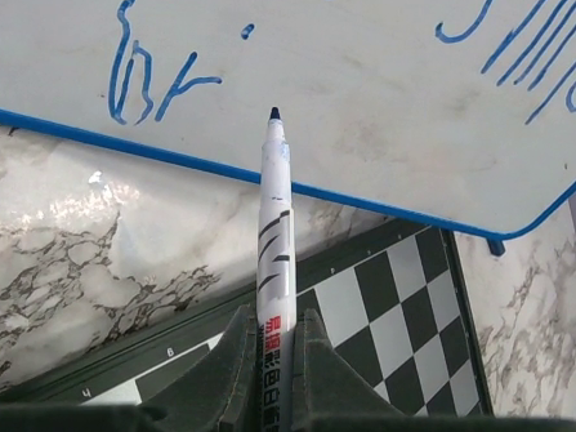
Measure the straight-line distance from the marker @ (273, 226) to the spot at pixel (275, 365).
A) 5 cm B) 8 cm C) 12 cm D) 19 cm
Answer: A) 5 cm
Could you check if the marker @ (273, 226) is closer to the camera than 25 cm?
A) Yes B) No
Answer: A) Yes
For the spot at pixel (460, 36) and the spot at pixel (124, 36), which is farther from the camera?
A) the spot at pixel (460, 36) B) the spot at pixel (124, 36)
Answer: A) the spot at pixel (460, 36)
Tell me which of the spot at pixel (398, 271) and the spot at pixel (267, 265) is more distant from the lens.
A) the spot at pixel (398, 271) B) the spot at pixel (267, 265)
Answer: A) the spot at pixel (398, 271)
